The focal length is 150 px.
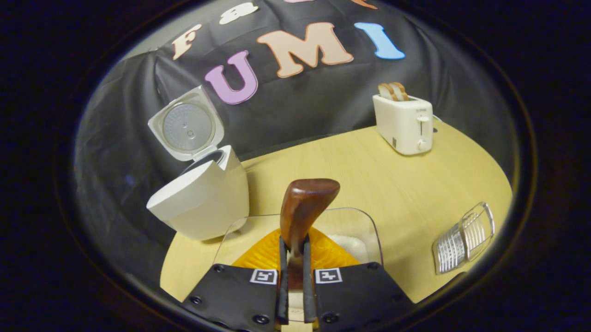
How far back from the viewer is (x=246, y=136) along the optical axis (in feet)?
2.447

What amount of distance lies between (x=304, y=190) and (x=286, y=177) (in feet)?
1.246

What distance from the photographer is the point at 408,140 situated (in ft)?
1.006

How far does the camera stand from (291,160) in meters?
0.536

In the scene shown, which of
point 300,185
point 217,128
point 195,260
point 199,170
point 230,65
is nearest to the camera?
point 300,185

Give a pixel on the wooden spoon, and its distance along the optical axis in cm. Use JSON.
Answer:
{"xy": [302, 212], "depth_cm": 8.4}

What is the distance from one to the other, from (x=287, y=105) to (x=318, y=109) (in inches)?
5.68

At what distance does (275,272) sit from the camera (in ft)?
0.212

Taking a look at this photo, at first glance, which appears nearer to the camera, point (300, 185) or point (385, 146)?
point (300, 185)

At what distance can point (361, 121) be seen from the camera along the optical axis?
2.108 feet

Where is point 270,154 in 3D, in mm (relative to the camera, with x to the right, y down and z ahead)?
(-113, -74, 642)

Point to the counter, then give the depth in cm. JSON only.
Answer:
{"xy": [392, 184], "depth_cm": 29.6}

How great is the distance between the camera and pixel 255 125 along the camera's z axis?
0.705 metres

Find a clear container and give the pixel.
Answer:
(355, 230)

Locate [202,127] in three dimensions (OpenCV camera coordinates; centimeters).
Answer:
(-28.9, -14.8, 37.3)

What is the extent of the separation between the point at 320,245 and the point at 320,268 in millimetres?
30

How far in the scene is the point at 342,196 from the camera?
32.5 cm

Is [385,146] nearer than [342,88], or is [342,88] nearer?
[385,146]

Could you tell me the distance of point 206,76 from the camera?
20.27 inches
